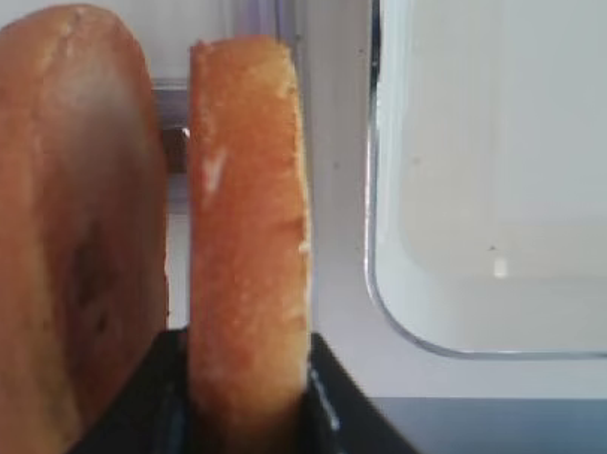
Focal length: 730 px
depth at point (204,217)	3.6 in
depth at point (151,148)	6.7 in
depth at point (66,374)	4.5 in
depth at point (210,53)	4.0 in
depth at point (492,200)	8.1 in
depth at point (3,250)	4.1 in
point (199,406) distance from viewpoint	3.6 in
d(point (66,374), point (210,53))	2.2 in
